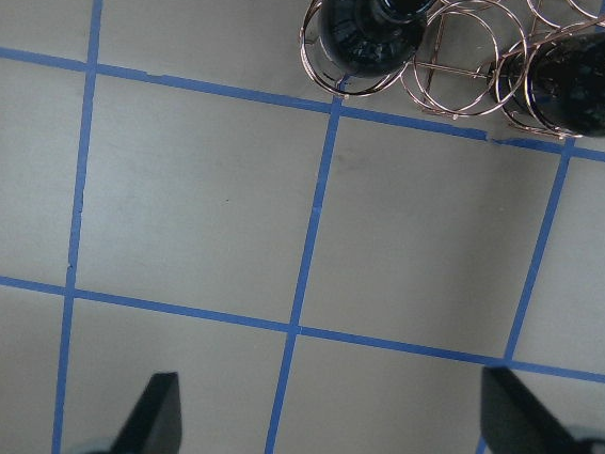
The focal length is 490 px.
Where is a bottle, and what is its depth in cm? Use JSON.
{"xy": [578, 75], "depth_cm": 31.3}
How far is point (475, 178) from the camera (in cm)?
49.9
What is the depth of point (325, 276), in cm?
52.2
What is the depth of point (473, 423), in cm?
55.5
